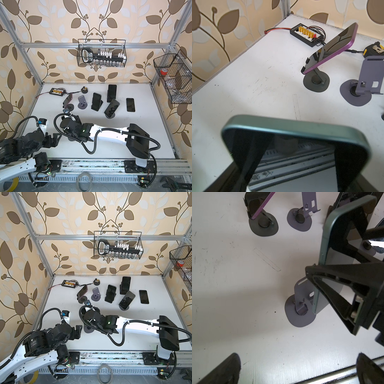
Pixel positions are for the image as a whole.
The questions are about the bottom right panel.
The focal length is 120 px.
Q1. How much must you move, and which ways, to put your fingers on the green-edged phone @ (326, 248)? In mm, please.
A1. Right: 25mm, then up: 74mm, then forward: 45mm.

